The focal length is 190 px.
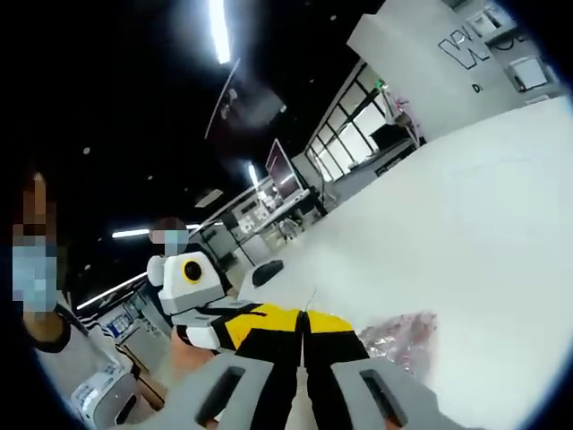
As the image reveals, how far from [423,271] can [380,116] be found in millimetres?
4419

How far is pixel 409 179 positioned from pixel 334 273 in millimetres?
405

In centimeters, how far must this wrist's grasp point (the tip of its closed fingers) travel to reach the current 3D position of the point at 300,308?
14.7

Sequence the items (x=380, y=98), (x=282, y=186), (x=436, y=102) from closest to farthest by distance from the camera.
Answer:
(x=282, y=186) < (x=436, y=102) < (x=380, y=98)

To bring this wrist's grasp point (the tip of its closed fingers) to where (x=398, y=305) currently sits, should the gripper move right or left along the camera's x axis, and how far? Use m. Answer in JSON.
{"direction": "right", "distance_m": 0.084}

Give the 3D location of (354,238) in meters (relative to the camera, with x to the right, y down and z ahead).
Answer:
(0.120, 0.032, 0.379)

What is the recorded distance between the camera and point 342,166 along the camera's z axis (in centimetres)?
511.7

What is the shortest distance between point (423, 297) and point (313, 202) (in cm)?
80.3

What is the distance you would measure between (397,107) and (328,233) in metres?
2.652

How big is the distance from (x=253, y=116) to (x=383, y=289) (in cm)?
78.8

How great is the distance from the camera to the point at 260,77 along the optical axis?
0.580 m

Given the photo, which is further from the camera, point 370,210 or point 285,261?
point 285,261

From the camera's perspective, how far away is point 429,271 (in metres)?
0.154

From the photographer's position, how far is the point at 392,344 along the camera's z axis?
11.2 cm

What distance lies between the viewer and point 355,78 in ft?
10.476

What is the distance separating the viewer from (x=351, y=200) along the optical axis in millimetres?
811

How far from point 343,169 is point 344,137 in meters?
0.932

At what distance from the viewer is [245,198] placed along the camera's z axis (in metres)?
5.297

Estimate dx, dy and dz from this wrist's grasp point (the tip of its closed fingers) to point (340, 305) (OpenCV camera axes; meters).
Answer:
(0.041, 0.043, 0.081)

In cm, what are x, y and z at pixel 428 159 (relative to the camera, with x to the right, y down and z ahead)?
(48.2, -23.3, 54.3)

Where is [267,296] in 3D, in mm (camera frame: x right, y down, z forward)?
(-63, 155, 378)

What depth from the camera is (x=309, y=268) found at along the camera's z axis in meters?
0.390

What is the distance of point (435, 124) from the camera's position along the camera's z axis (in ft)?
6.110

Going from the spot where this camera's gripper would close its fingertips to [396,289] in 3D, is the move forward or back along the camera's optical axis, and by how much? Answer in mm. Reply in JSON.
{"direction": "forward", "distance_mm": 41}

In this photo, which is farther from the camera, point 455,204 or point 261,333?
point 455,204

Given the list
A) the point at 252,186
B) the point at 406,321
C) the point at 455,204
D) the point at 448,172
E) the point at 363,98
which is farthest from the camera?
the point at 252,186

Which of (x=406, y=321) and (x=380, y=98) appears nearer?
(x=406, y=321)
